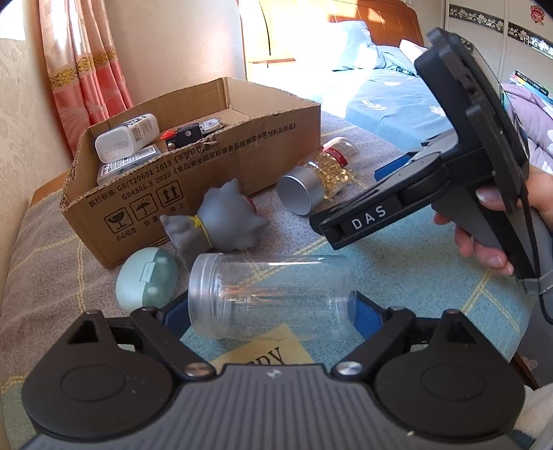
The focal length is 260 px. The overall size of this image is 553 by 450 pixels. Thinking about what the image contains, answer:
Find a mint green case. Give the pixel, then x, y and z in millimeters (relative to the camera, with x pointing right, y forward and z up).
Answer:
(147,280), at (-91, 167, -35)

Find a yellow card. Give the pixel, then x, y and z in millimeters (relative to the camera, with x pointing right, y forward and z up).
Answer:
[263,353], at (-7, 151, -77)

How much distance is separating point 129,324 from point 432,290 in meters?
0.201

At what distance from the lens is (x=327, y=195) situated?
0.735 ft

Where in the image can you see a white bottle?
(128, 142)

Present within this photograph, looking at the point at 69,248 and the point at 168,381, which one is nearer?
the point at 168,381

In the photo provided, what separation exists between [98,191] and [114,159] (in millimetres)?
168

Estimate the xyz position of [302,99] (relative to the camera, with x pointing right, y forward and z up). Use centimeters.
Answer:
(3.0, 24.8, 14.2)

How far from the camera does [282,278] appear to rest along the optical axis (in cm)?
12.5

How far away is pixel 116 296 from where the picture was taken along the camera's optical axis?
18.2 centimetres

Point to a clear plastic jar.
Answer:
(273, 294)

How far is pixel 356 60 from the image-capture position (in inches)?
47.92

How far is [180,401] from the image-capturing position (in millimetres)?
47

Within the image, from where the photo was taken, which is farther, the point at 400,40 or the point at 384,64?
the point at 400,40

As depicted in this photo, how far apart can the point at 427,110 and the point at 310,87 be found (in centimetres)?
47.0

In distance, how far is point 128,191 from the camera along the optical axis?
171 mm

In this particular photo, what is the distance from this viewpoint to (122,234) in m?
0.188

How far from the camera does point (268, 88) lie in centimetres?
29.1

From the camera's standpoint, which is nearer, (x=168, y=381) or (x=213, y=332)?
(x=168, y=381)

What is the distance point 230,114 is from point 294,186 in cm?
25.7

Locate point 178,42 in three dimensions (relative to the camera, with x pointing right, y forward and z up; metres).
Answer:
(-0.503, 1.025, 1.004)

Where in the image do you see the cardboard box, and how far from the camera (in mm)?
(207, 166), 202 mm
